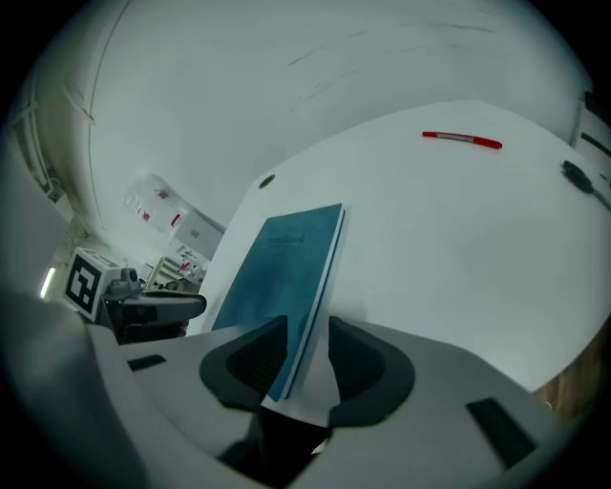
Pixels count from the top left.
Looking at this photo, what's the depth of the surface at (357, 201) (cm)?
18.9 centimetres or so.
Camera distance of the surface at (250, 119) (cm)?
Its depth is about 51.3 centimetres.
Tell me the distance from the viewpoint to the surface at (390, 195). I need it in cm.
16.4 centimetres from the camera.
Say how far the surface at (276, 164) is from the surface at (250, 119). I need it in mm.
The distance is about 256 millimetres.
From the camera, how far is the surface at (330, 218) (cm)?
I'd say 17.6 centimetres.
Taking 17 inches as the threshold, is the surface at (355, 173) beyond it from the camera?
no
